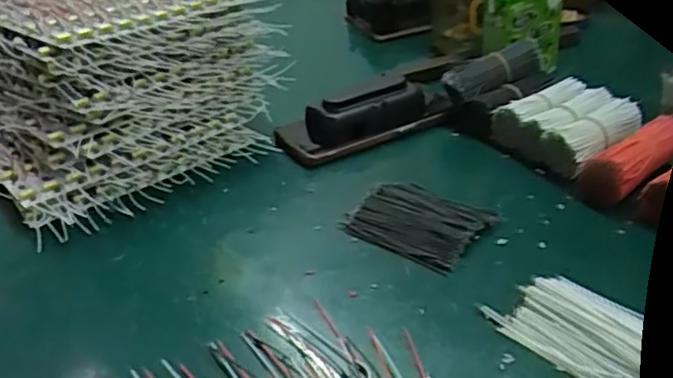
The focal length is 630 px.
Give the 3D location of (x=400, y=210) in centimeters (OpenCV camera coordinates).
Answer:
(4.5, 1.5, 44.6)

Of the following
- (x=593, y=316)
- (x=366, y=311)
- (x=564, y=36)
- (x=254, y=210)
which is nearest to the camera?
(x=593, y=316)

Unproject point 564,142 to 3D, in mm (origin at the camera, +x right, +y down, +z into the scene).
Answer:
(169, -35, 466)

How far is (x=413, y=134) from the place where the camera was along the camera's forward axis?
56.0cm

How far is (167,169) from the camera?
0.525 m

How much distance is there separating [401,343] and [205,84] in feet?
1.004

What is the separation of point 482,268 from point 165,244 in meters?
0.223

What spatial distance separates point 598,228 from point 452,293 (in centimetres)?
11.5

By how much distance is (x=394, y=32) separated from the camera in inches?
30.30

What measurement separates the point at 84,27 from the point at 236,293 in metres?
0.269

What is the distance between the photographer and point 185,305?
395mm

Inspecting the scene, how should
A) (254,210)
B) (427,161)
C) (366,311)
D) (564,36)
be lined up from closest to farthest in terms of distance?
(366,311) < (254,210) < (427,161) < (564,36)

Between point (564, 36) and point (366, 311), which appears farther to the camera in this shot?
point (564, 36)

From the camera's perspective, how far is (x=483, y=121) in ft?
1.751

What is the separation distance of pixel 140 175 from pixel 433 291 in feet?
0.861

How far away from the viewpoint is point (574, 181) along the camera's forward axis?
0.455 metres

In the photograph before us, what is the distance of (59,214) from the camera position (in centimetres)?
47.6

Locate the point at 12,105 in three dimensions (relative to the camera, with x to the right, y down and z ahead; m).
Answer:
(-0.279, -0.072, 0.545)

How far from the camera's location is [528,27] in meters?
0.608

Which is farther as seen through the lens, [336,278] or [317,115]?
[317,115]

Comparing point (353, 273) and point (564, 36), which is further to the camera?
point (564, 36)

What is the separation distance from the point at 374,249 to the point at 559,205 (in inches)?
5.34

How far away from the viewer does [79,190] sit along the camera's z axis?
1.608 feet
